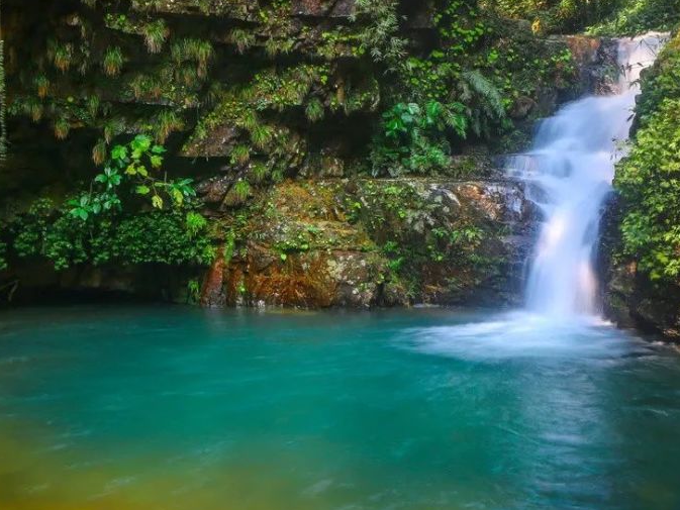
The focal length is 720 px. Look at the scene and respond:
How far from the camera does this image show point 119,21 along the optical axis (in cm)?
1005

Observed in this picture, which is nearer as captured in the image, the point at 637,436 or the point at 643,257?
the point at 637,436

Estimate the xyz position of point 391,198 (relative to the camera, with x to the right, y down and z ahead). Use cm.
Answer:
(84, -94, 1196)

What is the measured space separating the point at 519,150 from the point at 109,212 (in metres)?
7.64

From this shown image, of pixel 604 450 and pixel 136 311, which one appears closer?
pixel 604 450

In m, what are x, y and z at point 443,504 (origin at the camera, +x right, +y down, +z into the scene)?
(0.64, 1.57, 4.59)

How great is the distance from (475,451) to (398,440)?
23.5 inches

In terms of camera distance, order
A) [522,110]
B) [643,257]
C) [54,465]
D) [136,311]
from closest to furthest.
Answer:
[54,465] < [643,257] < [136,311] < [522,110]

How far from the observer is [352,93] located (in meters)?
12.4

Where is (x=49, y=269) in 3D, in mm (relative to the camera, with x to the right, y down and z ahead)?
(-5018, 245, 12004)

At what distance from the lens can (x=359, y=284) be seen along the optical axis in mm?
11394

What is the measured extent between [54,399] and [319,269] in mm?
5531

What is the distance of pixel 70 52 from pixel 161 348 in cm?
462

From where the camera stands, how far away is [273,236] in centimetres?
1161

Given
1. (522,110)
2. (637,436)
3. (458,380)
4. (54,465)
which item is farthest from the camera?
(522,110)

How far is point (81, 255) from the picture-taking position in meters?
11.4

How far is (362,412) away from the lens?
650 centimetres

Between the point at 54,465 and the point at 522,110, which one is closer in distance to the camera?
the point at 54,465

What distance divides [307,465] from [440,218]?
7.21 m

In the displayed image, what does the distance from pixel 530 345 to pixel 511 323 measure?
4.44 ft

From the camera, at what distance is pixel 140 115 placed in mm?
10991

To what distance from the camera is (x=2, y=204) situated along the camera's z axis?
11094 mm

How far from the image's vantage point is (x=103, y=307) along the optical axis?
1194cm
